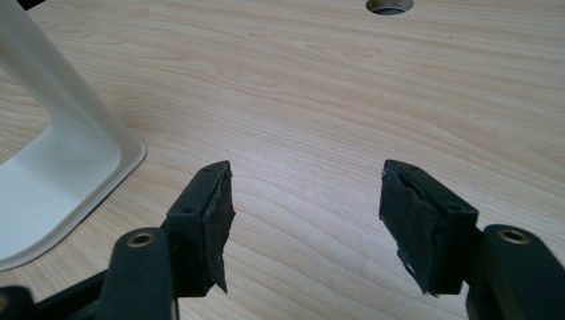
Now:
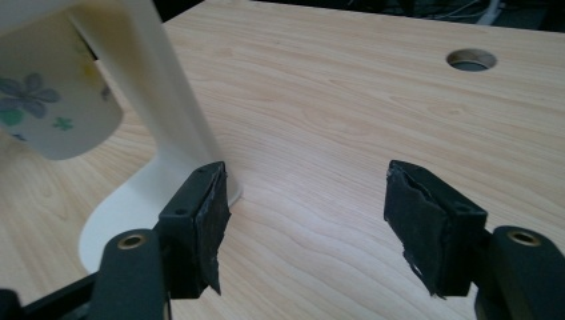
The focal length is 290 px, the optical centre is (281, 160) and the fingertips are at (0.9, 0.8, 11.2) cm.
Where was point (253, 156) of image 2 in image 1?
[161, 117]
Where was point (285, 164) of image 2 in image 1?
[194, 122]
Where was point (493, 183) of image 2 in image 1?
[399, 120]
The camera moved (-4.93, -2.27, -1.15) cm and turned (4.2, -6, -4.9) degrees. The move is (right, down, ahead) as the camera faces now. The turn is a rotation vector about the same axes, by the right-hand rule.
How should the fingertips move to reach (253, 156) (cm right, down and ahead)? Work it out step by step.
Same point in image 1: (161, 117)
Lens distortion: small
With the camera's turn undone = (161, 117) rotated by (-4.2, 6, 4.9) degrees = (199, 131)
Disparity in x = 199 - 253 = -54 px
Pixels from centre = 199 - 281 = -82 px
Depth = (focal length × move right - pixels from centre × move ahead) / disparity = (290 × (-4.93) - (-82) × (-1.15)) / (-54) = (-1429.7 - 94.3) / (-54) = -1524 / (-54) = 28.2 cm
Right of the camera = (x - centre x) × depth / focal length = (253 - 281) × 28.2 / 290 = -2.7 cm
Down from the camera = (y - centre y) × depth / focal length = (156 - 160) × 28.2 / 290 = -0.4 cm
Offset = (right, down, depth) - fingertips = (-2.7, -0.4, 28.2) - (0.9, 0.8, 11.2) = (-3.6, -1.2, 17.0) cm
Between the fingers? no
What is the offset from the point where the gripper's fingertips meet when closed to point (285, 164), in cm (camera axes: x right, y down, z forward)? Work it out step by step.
Same point in image 1: (194, 122)
Lens distortion: small
With the camera's turn undone = (194, 122) rotated by (-4.2, 6, 4.9) degrees = (229, 138)
Disparity in x = 229 - 285 = -56 px
Pixels from centre = 229 - 281 = -52 px
Depth = (focal length × move right - pixels from centre × move ahead) / disparity = (290 × (-4.93) - (-52) × (-1.15)) / (-56) = (-1429.7 - 59.8) / (-56) = -1489.5 / (-56) = 26.6 cm
Right of the camera = (x - centre x) × depth / focal length = (285 - 281) × 26.6 / 290 = 0.4 cm
Down from the camera = (y - centre y) × depth / focal length = (164 - 160) × 26.6 / 290 = 0.4 cm
Offset = (right, down, depth) - fingertips = (0.4, 0.4, 26.6) - (0.9, 0.8, 11.2) = (-0.5, -0.4, 15.4) cm
Between the fingers? no
